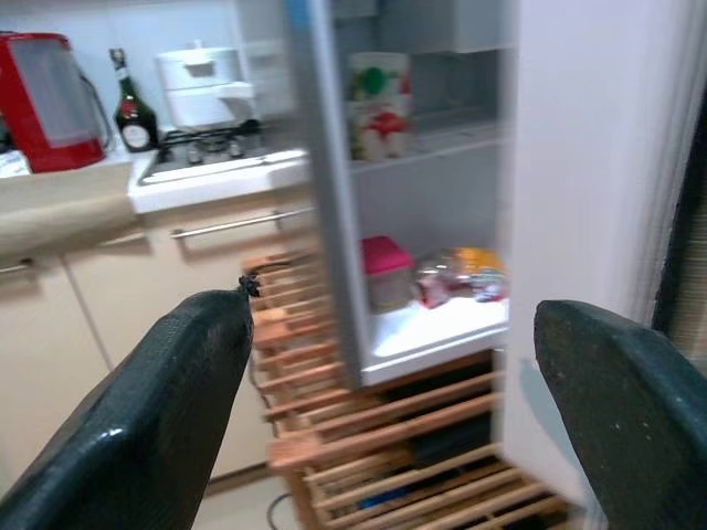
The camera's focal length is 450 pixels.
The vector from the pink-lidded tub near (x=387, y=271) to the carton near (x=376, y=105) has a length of 18.9 centimeters.
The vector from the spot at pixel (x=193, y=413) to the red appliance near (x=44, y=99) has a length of 112.8 centimeters.
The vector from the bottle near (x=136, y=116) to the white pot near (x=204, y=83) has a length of 22.1 centimeters.
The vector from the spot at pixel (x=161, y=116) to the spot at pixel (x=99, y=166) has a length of 26.1 centimeters.
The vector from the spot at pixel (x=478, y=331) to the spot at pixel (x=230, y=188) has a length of 48.7 centimeters.
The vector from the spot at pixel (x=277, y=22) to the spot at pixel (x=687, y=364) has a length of 37.8 centimeters.
